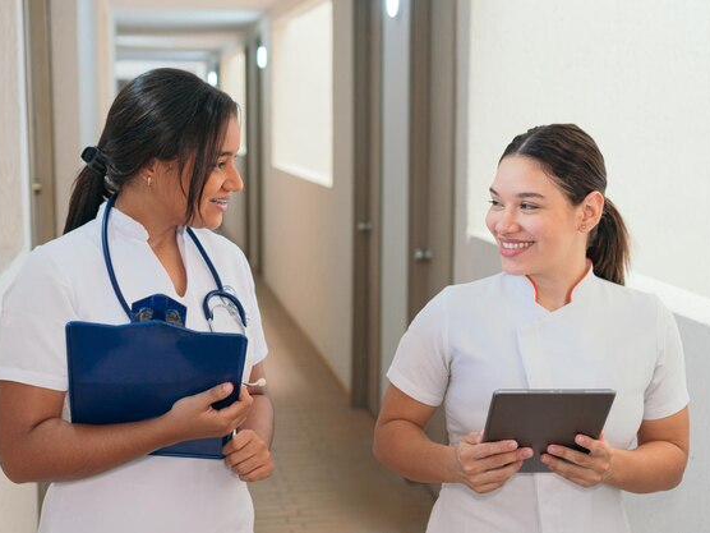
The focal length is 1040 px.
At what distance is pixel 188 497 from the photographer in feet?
5.81

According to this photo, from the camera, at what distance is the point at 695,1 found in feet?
12.6

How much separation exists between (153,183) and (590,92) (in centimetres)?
279

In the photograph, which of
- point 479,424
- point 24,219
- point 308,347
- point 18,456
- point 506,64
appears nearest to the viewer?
point 18,456

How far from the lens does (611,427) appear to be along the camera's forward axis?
6.25 ft

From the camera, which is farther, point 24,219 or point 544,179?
point 24,219

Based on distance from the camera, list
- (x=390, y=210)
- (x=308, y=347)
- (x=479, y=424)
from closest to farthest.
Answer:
1. (x=479, y=424)
2. (x=390, y=210)
3. (x=308, y=347)

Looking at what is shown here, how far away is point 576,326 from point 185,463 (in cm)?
75

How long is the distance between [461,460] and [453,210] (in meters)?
2.87

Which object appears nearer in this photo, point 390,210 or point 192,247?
point 192,247

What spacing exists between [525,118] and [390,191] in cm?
190

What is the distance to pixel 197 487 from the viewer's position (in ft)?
5.84

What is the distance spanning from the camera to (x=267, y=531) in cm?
445

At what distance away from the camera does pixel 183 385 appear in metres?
1.66

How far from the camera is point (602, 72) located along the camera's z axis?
416cm

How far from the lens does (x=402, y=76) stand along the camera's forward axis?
5564 mm

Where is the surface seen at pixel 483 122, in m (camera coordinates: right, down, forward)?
(0.51, -0.58, 4.19)

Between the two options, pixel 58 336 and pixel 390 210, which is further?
pixel 390 210

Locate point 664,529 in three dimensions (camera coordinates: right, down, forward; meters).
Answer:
(0.84, 0.71, 2.84)

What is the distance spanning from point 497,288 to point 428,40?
11.4 feet

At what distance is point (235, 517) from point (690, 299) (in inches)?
64.7

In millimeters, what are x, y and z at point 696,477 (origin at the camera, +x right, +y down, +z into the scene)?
(874, 539, 2676)

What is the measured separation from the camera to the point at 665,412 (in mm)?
1952
